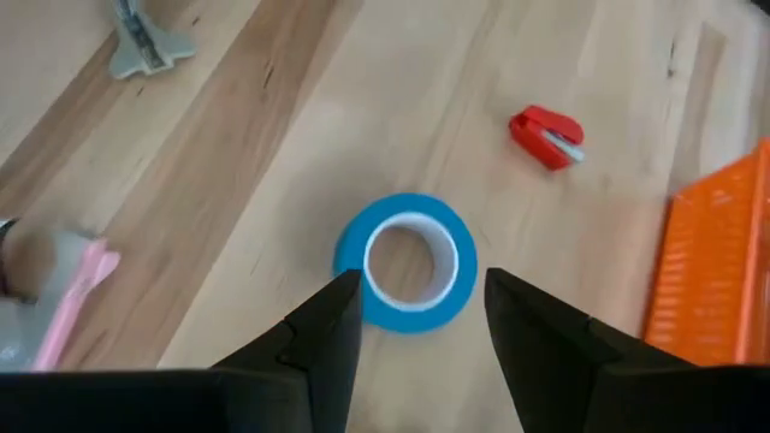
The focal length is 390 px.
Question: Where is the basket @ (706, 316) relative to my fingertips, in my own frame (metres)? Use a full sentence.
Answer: The TCP reaches the basket after a tool-frame translation of 0.142 m to the right, 0.056 m down and 0.064 m forward.

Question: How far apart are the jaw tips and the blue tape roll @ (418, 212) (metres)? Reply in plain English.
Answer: Distance from the fingertips to the blue tape roll: 0.067 m.

